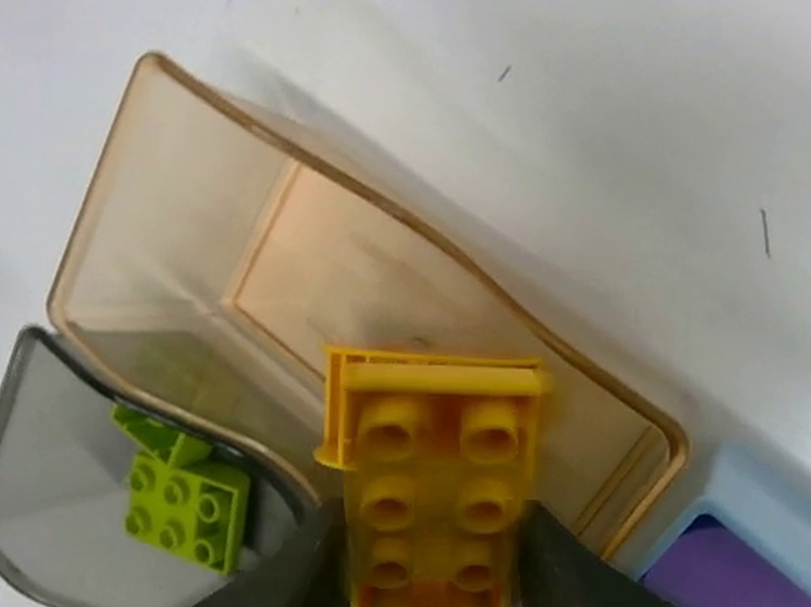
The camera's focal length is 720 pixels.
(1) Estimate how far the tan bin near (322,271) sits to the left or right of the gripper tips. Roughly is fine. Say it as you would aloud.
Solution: left four centimetres
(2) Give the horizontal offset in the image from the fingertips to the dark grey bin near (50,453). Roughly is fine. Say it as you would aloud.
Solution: left thirteen centimetres
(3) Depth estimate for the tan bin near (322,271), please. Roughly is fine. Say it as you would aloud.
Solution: twenty-three centimetres
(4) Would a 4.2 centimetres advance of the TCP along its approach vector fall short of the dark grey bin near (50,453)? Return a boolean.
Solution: true
